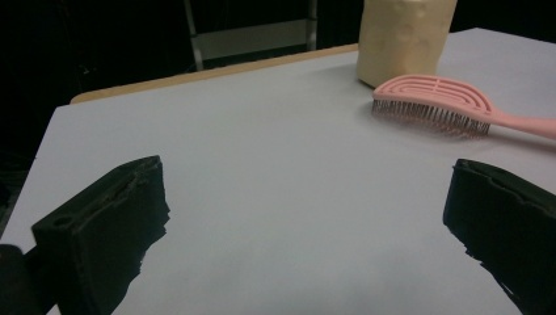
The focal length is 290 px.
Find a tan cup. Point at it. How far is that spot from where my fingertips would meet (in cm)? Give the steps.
Where the fingertips would meet: at (302, 176), depth ≈ 11.4 cm
Tan cup: at (404, 24), depth ≈ 30.9 cm
Forward = object depth - fingertip depth = 30.9 - 11.4 = 19.5 cm
Right of the fingertips ≈ 12.8 cm
Down from the fingertips ≈ -15.3 cm
Distance = √(forward² + right² + down²) = √(19.5² + 12.8² + (-15.3)²) = 27.9 cm
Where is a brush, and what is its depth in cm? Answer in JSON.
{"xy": [434, 101], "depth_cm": 28.1}
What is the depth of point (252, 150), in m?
0.280
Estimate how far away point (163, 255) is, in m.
0.188
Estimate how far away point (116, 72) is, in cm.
154.6
